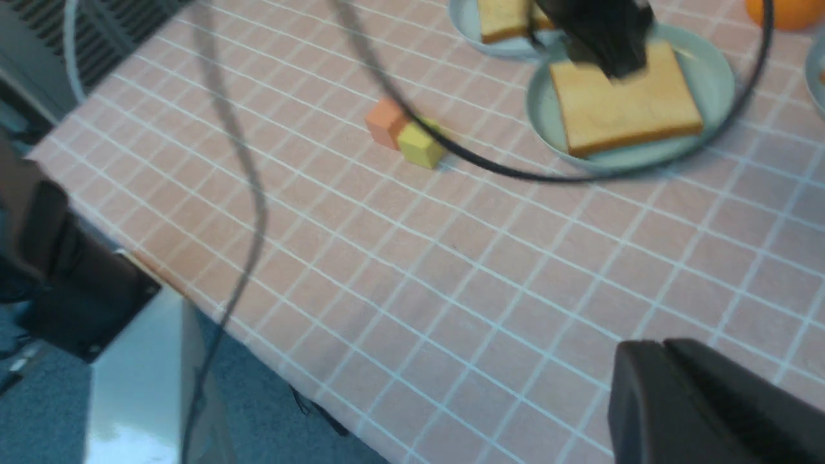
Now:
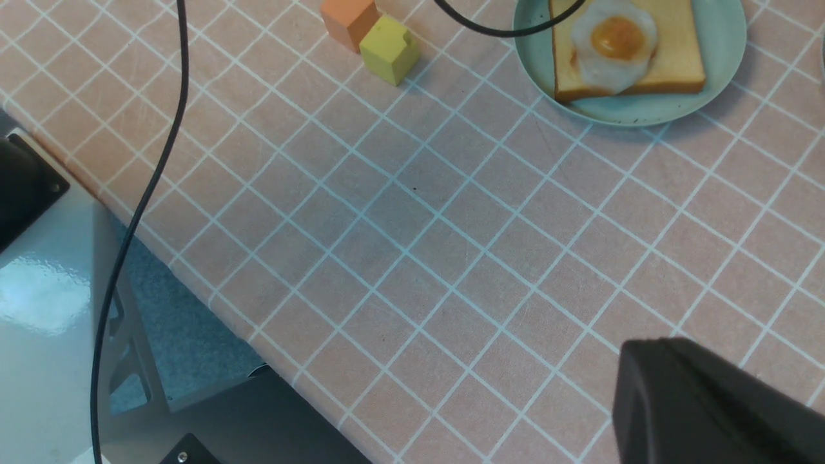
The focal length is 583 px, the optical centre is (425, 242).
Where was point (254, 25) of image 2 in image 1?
[312, 143]
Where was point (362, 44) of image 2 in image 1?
[400, 138]
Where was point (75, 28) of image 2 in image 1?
[168, 167]
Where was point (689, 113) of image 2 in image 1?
[695, 147]
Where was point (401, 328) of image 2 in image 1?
[453, 367]
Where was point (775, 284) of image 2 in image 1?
[807, 279]
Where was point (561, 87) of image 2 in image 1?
[573, 146]
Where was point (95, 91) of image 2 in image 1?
[184, 213]
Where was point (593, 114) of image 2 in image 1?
[607, 162]
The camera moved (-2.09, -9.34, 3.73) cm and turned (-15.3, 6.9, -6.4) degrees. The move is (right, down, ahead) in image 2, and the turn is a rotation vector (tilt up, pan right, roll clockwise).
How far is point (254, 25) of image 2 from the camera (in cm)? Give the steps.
In image 1: (312, 143)
Lens distortion: small
Without the rotation = (312, 143) rotated by (15.3, -6.9, 6.4) degrees = (245, -54)
Shift in y = -54 - 25 = -79 px
Pixels from centre = -54 - 242 = -296 px
Depth = (focal length * move down - pixels from centre * move ahead) / shift = (583 * (-9.34) - (-296) * 3.73) / (-79) = (-5445.22 - (-1104.08)) / (-79) = -4341.14 / (-79) = 55.0 cm
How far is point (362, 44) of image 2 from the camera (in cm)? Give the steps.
In image 1: (400, 138)
Lens distortion: small
Without the rotation = (400, 138) rotated by (15.3, -6.9, 6.4) degrees = (346, -44)
Shift in y = -44 - 44 = -88 px
Pixels from centre = -44 - 242 = -286 px
Depth = (focal length * move down - pixels from centre * move ahead) / shift = (583 * (-9.34) - (-286) * 3.73) / (-88) = (-5445.22 - (-1066.78)) / (-88) = -4378.44 / (-88) = 49.8 cm
